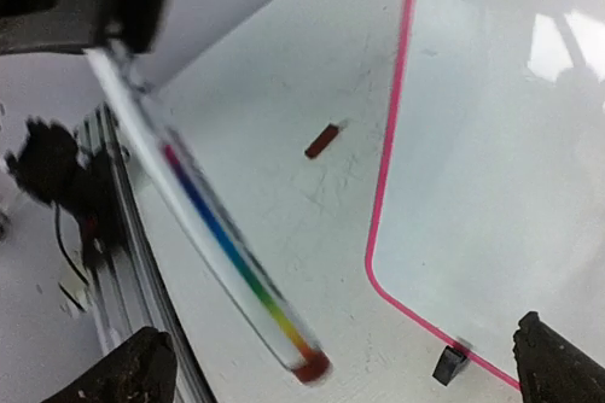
Aiming the end effector at the marker seen at column 157, row 144 requires, in the camera image, a move up.
The side of the gripper that the marker seen at column 157, row 144 is on is the left.
The along-axis distance from the fingertips to the marker seen at column 157, row 144 works out to 16 millimetres.
